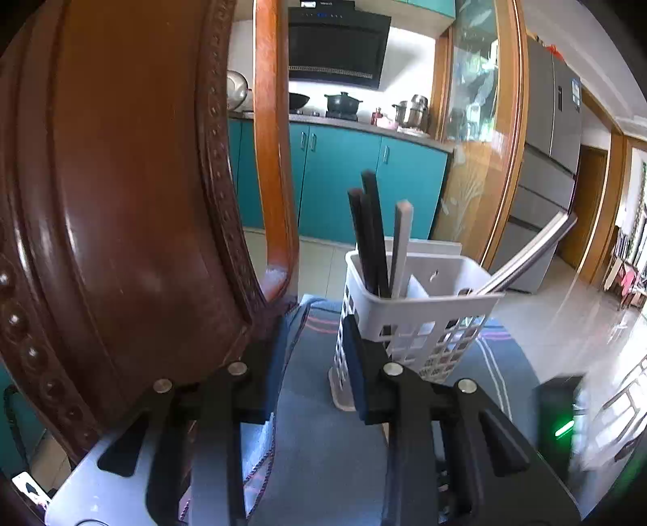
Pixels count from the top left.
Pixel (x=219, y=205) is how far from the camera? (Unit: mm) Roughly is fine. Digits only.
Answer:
145
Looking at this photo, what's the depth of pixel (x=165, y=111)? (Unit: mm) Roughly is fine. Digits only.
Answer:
92
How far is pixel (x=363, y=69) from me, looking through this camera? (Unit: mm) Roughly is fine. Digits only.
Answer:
1341
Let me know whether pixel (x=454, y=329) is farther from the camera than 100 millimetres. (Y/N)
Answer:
Y
